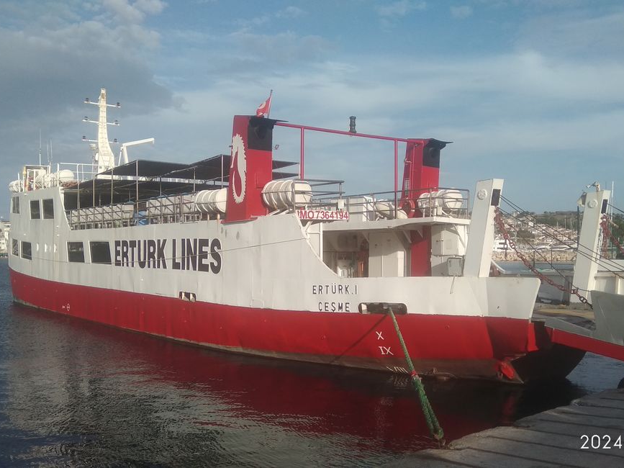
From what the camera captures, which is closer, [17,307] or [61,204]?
[61,204]

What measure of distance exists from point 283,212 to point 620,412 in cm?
970

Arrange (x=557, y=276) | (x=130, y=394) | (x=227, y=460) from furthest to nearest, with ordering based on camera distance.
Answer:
1. (x=557, y=276)
2. (x=130, y=394)
3. (x=227, y=460)

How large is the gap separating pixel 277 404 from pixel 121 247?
40.6ft

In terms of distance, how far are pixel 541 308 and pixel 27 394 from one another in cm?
1307

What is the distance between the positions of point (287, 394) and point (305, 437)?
8.59 feet

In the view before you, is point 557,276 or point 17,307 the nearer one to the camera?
point 557,276

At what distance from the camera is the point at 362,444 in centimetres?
991

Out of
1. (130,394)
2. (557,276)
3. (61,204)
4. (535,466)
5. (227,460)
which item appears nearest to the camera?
(535,466)

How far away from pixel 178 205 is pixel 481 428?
13137mm

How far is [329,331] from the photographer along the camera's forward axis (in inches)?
548

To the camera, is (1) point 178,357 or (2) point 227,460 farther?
(1) point 178,357

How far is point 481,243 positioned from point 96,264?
1734 centimetres

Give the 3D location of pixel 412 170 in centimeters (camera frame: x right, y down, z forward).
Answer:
(302, -191, 1740)

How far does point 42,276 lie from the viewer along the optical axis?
2915 cm

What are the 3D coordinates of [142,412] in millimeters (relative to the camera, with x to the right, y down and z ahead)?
(-3453, 3659, 12107)

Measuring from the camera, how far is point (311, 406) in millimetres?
12081

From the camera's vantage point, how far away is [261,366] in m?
15.3

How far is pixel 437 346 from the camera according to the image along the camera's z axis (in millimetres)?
12399

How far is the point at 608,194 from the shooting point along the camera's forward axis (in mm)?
13471

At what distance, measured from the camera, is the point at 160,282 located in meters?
19.9

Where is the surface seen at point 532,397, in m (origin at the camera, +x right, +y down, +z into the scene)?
(4.74, 3.51, 12.38)

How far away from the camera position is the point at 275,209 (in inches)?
615
